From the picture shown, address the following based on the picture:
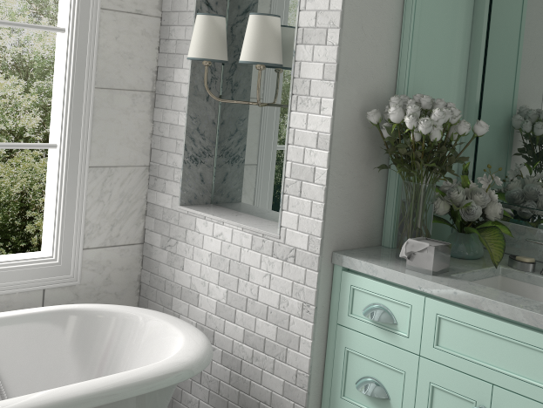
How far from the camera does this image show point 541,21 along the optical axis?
3079 millimetres

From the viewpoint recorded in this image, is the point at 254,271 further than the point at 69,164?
No

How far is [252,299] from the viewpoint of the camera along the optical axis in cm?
331

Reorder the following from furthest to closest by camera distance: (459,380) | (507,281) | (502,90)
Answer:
(502,90), (507,281), (459,380)

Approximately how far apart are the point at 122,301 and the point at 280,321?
1043 mm

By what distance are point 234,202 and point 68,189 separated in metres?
0.75

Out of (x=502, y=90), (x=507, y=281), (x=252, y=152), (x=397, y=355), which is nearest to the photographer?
(x=397, y=355)

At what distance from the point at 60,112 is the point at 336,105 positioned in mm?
1334

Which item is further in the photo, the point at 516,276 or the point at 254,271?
the point at 254,271

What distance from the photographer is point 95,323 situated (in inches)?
133

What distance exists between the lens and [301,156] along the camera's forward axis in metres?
3.04

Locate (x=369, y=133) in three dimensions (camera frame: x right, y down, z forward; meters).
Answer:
(0.39, -0.28, 3.07)

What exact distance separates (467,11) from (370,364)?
1.55 m

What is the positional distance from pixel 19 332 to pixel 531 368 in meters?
1.99

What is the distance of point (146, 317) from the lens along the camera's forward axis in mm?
3347

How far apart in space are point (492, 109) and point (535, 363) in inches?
49.4

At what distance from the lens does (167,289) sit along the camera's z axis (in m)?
3.77

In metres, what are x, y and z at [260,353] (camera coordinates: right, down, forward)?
(-0.04, 0.61, 3.28)

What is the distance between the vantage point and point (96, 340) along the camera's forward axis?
11.1ft

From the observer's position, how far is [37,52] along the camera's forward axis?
8.67m

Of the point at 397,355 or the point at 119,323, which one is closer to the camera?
the point at 397,355

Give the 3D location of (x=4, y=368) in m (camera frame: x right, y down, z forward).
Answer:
(-1.05, 0.64, 3.21)

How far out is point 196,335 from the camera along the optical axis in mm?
3144
